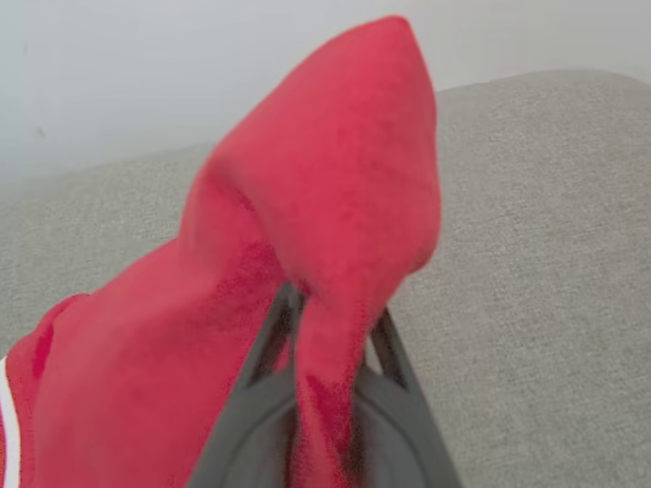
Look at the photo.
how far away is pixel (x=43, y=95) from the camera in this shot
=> It's about 60.2 cm away.
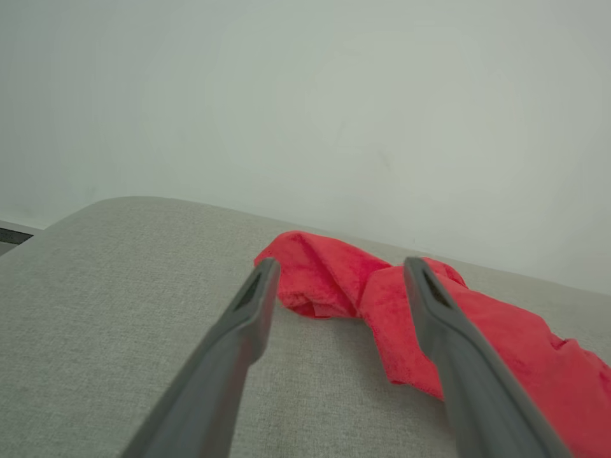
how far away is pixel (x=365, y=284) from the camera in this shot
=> It's about 23.7 cm away.
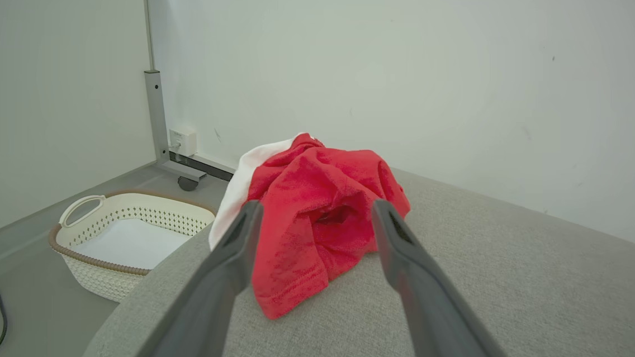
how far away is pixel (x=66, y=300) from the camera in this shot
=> It's about 53.2 cm away.
